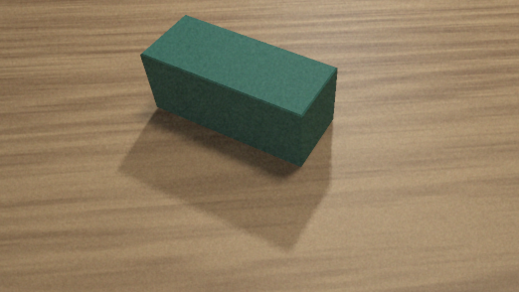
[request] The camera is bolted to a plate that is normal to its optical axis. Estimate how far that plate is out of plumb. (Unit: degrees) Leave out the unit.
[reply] 49
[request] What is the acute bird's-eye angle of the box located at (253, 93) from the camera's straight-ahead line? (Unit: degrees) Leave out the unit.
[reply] 55
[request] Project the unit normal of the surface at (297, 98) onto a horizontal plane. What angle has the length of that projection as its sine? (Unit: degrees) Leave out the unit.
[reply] 0
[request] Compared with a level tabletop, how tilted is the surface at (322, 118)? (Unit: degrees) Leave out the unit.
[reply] 90
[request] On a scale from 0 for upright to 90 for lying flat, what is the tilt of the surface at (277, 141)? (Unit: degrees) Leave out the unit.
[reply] 0
